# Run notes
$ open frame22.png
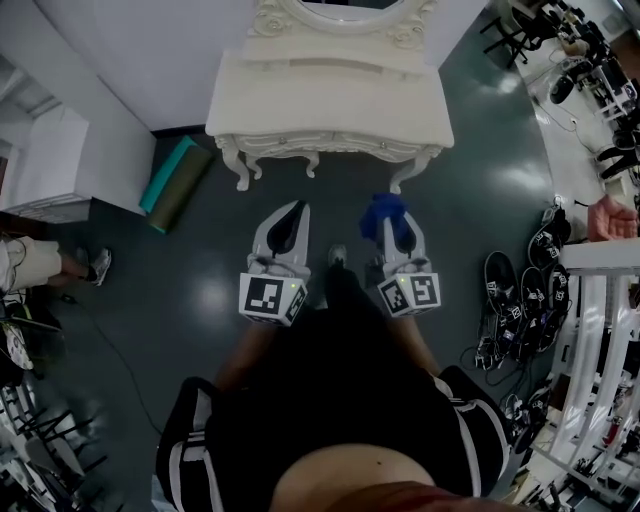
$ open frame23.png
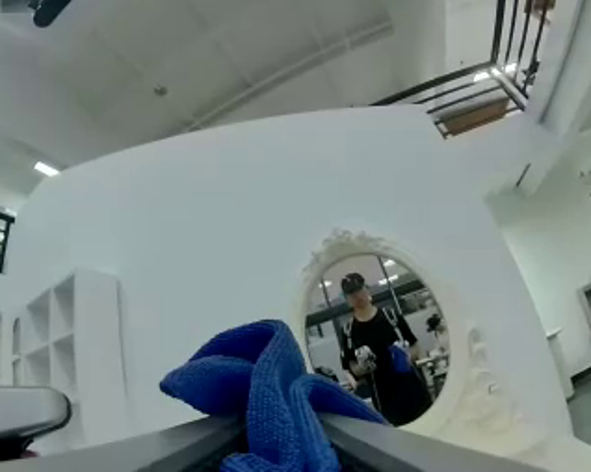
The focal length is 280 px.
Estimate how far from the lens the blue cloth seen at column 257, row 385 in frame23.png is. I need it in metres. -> Looks like 0.08 meters.
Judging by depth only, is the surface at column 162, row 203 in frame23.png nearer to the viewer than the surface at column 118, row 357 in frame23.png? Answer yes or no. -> No
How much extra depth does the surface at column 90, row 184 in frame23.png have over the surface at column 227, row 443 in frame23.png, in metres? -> About 1.83 meters.
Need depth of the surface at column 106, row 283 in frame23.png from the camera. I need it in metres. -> It's roughly 1.28 meters from the lens.
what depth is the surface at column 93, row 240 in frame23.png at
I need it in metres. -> It's about 1.59 meters away.
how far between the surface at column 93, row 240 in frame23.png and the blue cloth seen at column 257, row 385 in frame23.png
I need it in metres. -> It comes to 1.99 meters.
